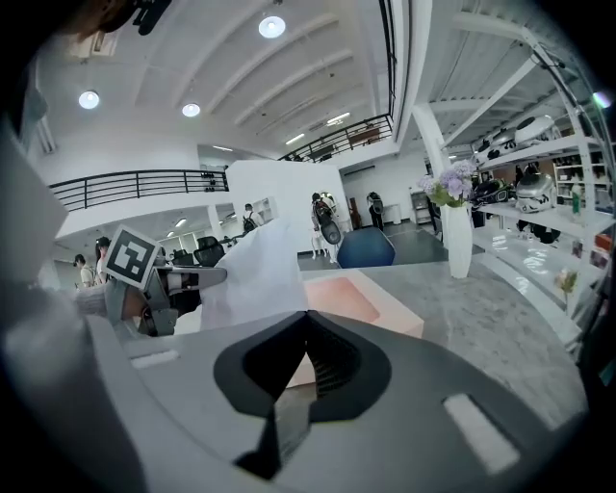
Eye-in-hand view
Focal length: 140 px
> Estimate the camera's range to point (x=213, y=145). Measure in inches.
Somewhere near 180.3 in.
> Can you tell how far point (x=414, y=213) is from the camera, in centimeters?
Approximately 428.5 cm.
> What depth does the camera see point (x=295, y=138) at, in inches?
I'd say 264.7 in.
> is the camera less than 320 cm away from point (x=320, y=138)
Nope
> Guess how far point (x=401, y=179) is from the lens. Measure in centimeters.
Approximately 423.7 cm.
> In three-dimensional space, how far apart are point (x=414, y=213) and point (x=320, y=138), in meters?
roughly 4.168 m
